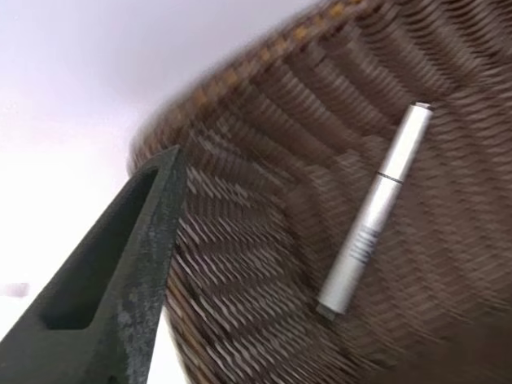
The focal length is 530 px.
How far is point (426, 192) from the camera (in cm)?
30.8
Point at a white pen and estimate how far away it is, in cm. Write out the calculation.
Location: (349, 263)
Opposite edges: (326, 315), (423, 103)
Size in pixels = √((423 - 326)² + (315 - 103)²) = 233 px
Real size ≈ 13.9 cm
Depth = focal length · real size / size in pixels = 530 · 13.9 / 233 = 31.6 cm
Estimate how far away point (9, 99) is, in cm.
23.6
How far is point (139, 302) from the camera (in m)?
0.094
